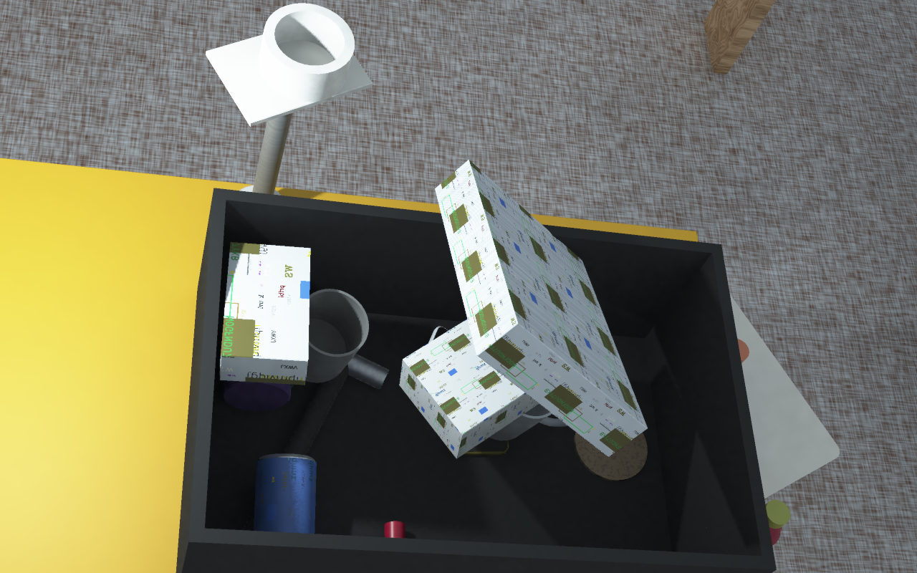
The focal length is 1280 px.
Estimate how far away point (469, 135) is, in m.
2.80
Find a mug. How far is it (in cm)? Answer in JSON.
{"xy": [334, 333], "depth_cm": 149.7}
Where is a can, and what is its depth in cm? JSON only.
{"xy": [285, 493], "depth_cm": 138.0}
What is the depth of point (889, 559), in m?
2.52
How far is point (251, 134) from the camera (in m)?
2.65
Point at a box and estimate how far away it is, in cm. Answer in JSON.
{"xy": [266, 314], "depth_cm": 133.3}
